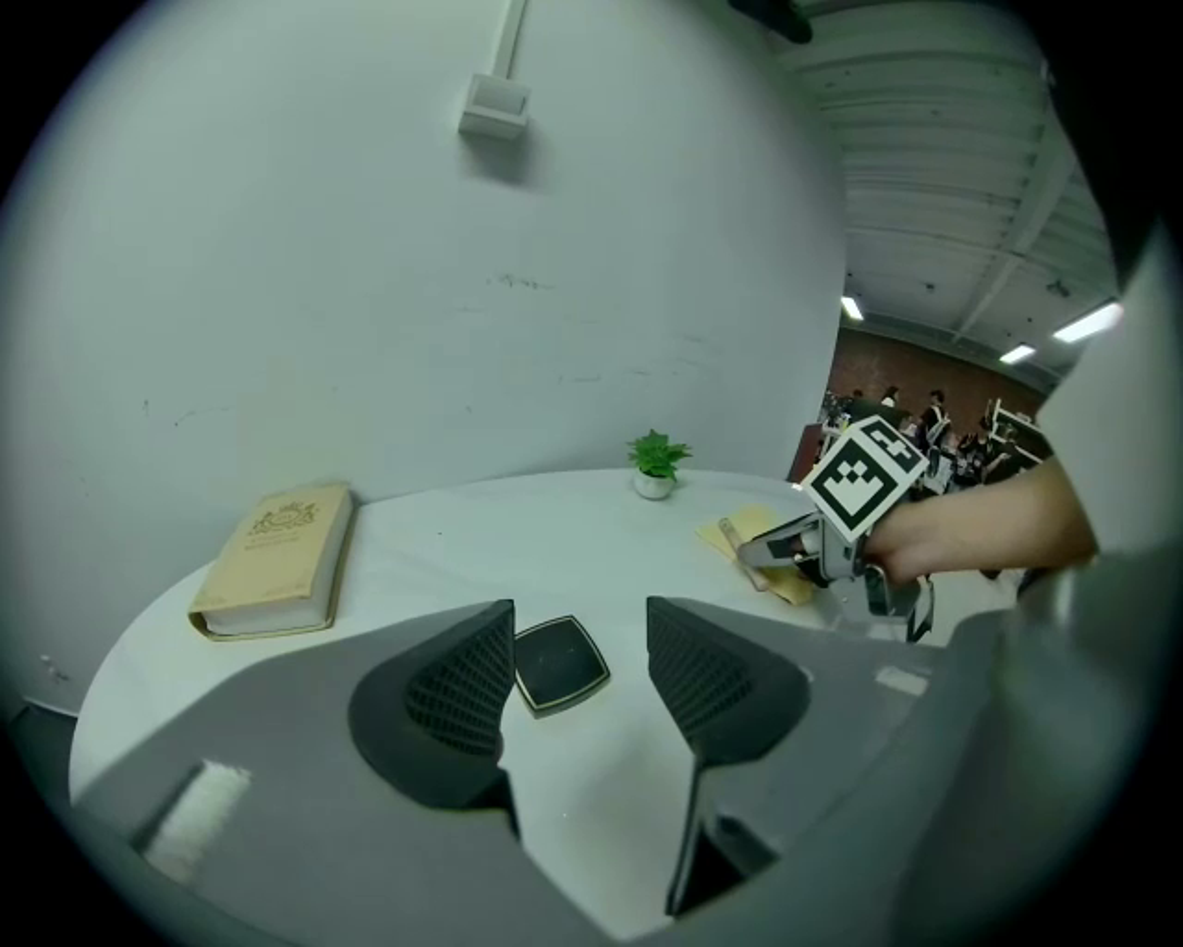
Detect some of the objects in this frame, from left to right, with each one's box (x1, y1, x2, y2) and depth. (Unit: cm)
- black square coaster: [514, 616, 610, 716]; 18.3 cm
- green potted plant: [628, 429, 691, 499]; 41.6 cm
- yellow paper notepad: [697, 505, 813, 605]; 27.0 cm

